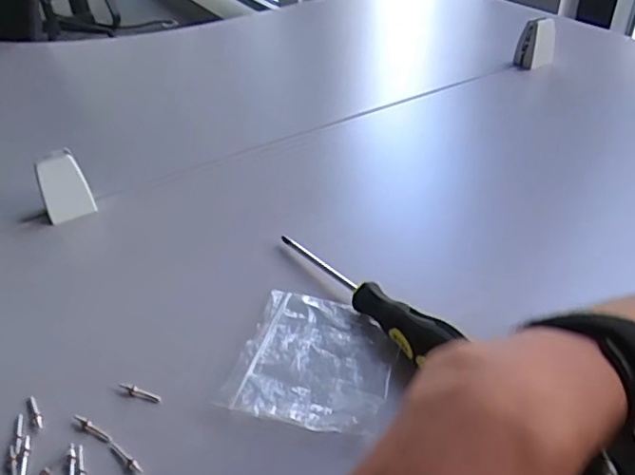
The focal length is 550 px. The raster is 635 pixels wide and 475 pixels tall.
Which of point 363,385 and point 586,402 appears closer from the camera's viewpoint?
point 586,402

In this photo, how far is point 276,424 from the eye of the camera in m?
0.33

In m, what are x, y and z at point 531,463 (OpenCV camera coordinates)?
(0.060, 0.063, 0.154)

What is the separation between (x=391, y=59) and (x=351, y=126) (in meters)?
0.73

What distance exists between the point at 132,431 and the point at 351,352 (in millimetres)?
146

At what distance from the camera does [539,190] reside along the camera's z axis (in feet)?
2.68

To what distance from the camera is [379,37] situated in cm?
129.4

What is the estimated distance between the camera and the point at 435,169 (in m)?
0.80

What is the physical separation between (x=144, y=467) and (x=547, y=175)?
27.08 inches

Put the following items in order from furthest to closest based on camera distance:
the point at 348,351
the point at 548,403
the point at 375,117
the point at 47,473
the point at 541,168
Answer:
1. the point at 541,168
2. the point at 375,117
3. the point at 348,351
4. the point at 47,473
5. the point at 548,403

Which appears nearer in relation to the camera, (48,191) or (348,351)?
(348,351)

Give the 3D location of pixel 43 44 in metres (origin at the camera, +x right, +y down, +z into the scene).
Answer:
(-0.498, -0.351, 1.004)

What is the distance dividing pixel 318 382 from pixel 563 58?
0.58 m

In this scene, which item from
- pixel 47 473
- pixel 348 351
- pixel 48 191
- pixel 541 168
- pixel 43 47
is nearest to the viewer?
pixel 47 473

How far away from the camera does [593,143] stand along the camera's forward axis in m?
0.77

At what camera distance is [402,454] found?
0.17 meters

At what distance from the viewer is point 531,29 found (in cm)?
72.0

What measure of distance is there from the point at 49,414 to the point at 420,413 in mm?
271

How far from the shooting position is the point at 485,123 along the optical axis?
0.75 metres

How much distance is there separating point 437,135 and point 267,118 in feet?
2.55

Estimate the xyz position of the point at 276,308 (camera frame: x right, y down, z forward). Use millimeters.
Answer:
(-31, 52, 409)

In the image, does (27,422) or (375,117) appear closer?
(27,422)

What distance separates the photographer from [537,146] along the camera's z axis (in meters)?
0.78
